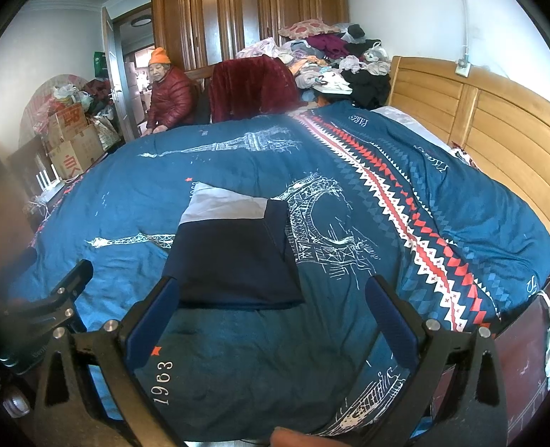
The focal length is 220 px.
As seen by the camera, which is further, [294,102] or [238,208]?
[294,102]

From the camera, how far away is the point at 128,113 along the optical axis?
2.00 meters

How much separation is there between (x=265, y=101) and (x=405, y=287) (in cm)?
142.8

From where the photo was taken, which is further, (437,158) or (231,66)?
(231,66)

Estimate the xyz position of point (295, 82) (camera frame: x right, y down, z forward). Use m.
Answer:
(0.161, -1.047, 1.371)

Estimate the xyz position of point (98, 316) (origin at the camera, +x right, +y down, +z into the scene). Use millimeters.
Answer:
(-357, 192, 303)

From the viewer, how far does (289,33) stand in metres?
1.30

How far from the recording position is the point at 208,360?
277mm

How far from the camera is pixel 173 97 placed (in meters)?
1.30

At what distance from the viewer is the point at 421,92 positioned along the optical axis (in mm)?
836

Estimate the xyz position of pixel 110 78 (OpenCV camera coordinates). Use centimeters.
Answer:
(-174.5, -153.4, 141.7)

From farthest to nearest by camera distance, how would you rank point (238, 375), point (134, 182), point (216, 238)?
1. point (134, 182)
2. point (216, 238)
3. point (238, 375)

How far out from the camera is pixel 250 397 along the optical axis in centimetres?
23.5

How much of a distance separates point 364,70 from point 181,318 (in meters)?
1.62

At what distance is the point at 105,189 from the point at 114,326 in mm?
865

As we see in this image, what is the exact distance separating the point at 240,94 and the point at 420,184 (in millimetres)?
1338

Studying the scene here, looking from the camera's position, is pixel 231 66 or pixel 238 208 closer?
pixel 238 208

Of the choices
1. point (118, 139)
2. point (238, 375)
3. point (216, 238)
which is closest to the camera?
point (238, 375)

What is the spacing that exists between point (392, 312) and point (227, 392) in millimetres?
287

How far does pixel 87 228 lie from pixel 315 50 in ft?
5.91

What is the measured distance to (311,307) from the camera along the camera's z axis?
0.34 meters

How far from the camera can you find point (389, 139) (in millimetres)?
722

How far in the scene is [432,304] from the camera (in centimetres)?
28.5
